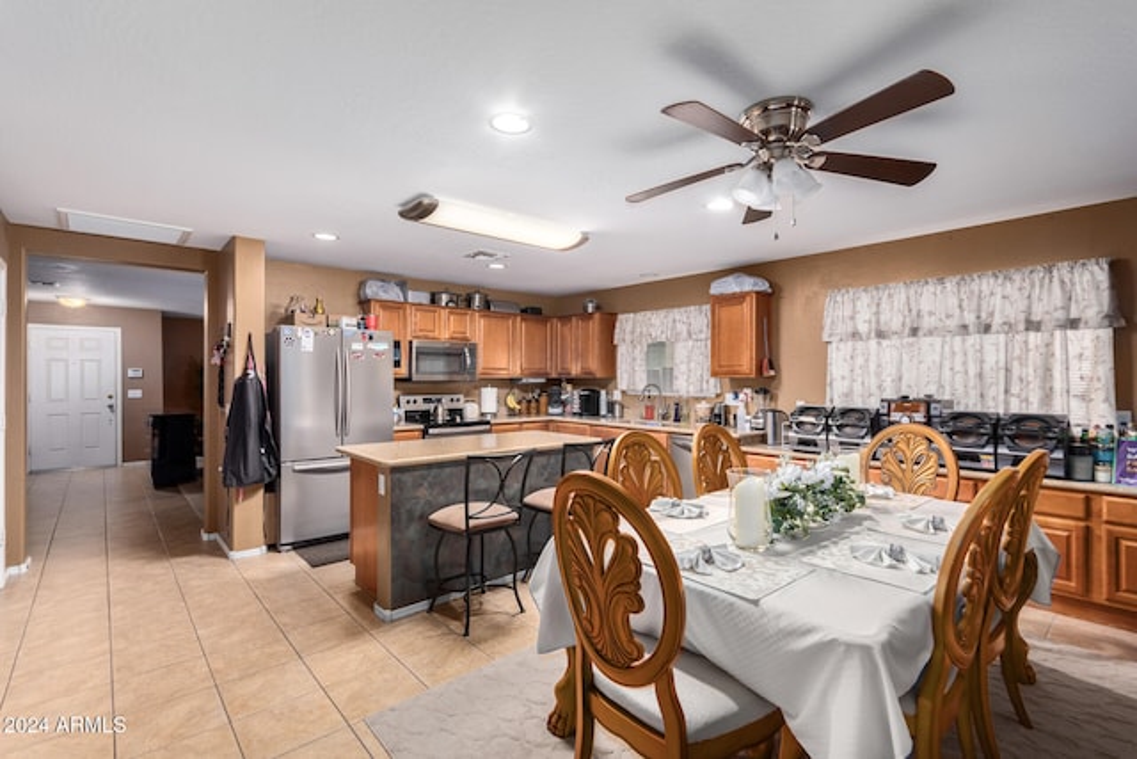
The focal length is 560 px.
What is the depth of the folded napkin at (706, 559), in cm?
166.1
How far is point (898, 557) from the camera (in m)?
1.676
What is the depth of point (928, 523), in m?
2.072
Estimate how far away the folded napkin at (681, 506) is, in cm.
227.1
